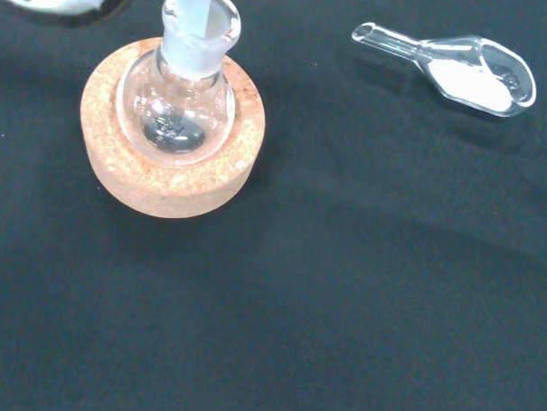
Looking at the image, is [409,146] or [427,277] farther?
[409,146]

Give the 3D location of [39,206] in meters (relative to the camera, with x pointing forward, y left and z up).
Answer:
(0.243, 0.102, -0.001)

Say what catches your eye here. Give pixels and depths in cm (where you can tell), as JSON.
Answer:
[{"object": "tabletop", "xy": [346, 302], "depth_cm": 25.8}, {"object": "cork ring", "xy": [169, 180]}, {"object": "small glass scoop", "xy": [454, 63]}, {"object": "flask", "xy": [176, 109], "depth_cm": 22.4}, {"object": "funnel stem", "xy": [193, 7], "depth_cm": 18.3}]

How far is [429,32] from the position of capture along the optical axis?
0.331 m

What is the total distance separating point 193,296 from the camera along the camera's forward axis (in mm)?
244

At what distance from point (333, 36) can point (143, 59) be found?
0.127 metres

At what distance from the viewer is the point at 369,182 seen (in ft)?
0.934

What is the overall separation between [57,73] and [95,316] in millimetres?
119

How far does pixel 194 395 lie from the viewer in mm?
229

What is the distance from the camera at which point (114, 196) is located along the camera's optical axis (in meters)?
0.252

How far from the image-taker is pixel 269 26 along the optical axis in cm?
30.7

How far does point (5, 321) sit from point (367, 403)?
6.09 inches

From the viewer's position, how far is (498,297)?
0.277 meters

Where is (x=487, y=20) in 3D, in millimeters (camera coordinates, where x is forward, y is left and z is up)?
(346, -133, 115)

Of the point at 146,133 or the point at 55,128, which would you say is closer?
the point at 146,133

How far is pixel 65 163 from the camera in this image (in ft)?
0.830

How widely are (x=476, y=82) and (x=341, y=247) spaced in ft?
0.421

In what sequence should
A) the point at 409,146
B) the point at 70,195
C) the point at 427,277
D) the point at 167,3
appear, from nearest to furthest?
the point at 167,3
the point at 70,195
the point at 427,277
the point at 409,146
